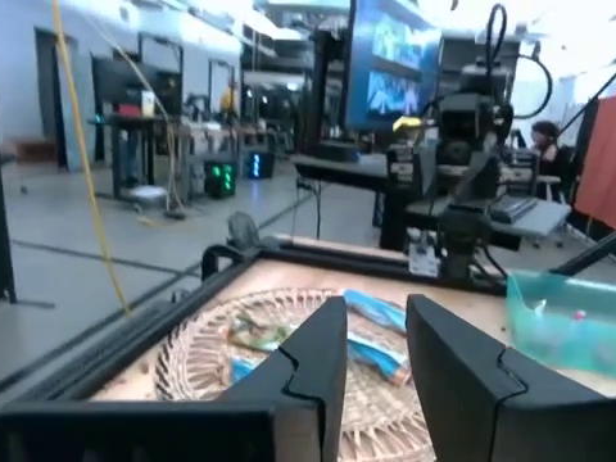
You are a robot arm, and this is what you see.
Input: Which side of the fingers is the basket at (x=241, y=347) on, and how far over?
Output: 11.9 cm left
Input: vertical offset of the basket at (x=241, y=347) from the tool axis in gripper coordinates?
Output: 23.0 cm down
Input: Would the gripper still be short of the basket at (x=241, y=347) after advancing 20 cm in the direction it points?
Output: yep
